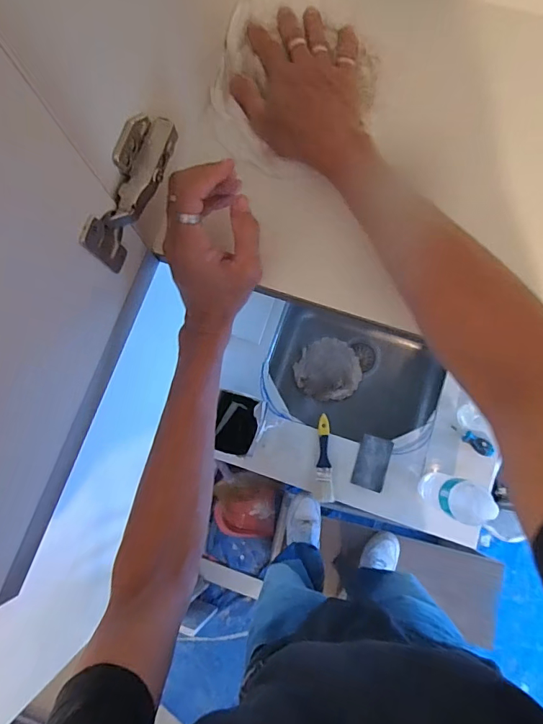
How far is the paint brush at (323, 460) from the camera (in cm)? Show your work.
Edge pixels: (320, 415), (325, 503)
True size across the line of sight: about 19.5 cm
Apparent size = sqrt((325 - 320)^2 + (503 - 415)^2) = 88 px
Focal length: about 430 px
Distance = focal length * true size / apparent size = 430 * 19.5 / 88 = 95.3 cm
